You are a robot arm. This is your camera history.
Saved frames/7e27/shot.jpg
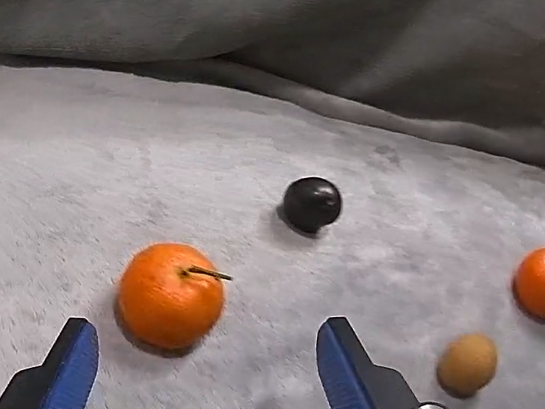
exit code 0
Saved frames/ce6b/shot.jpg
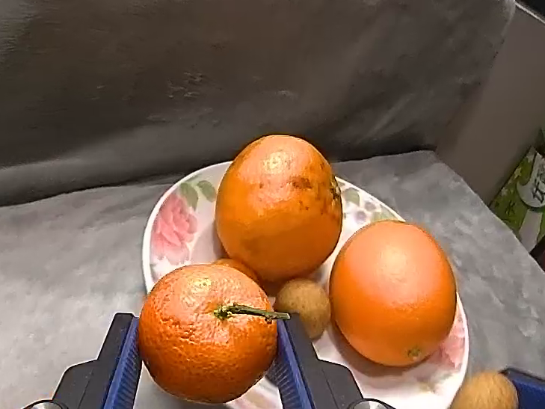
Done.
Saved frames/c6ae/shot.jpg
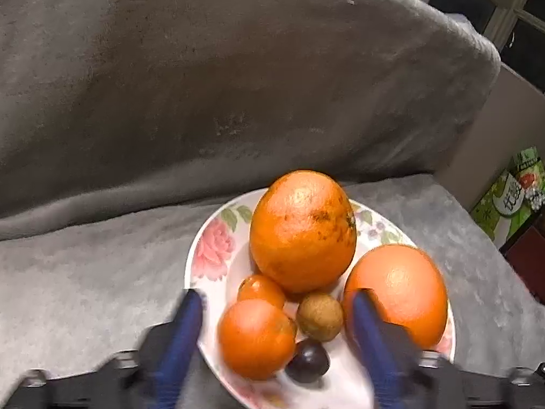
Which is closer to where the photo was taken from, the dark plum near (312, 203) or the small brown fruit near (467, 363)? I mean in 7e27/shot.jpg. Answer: The small brown fruit.
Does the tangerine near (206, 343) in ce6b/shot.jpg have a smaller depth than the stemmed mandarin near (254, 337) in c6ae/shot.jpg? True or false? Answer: True.
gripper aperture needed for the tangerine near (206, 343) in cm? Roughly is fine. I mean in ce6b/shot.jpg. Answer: 3 cm.
